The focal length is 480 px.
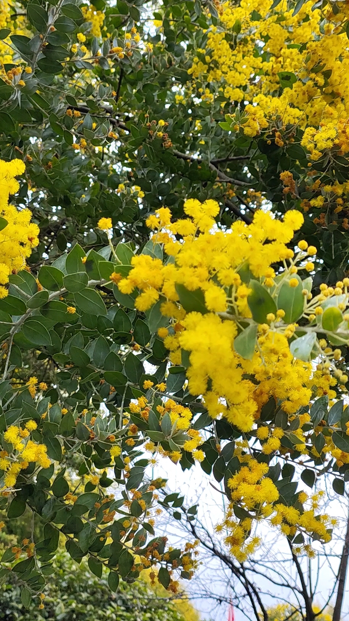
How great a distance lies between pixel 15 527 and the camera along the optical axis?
470cm

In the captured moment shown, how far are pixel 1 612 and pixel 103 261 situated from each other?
324 cm

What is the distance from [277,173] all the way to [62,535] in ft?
12.0

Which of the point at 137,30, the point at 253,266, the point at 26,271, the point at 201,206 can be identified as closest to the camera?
the point at 253,266

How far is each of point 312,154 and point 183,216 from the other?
27.5 inches

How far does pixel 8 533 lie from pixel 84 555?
13.4 ft

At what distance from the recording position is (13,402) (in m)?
1.21

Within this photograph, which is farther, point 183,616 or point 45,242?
point 183,616

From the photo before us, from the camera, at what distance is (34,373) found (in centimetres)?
263

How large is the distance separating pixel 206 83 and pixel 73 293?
1851 mm

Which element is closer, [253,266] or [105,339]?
[253,266]

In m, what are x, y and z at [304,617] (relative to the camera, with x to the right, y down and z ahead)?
(0.68, 1.62, 2.56)

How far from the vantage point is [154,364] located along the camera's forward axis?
3.88 feet

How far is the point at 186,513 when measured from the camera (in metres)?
1.86

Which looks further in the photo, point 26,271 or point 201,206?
point 26,271

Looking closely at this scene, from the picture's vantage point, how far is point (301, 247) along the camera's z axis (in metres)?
0.69

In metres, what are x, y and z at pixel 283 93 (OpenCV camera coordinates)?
(0.37, -0.73, 1.62)

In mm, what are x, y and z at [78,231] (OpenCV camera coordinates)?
(-434, -356, 2167)

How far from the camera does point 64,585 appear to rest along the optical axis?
328 centimetres

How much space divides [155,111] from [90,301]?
4.62 ft

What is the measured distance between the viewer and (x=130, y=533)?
4.28 ft

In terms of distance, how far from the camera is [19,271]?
0.92m

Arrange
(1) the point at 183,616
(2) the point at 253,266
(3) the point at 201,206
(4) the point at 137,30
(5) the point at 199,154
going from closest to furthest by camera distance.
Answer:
1. (2) the point at 253,266
2. (3) the point at 201,206
3. (4) the point at 137,30
4. (5) the point at 199,154
5. (1) the point at 183,616
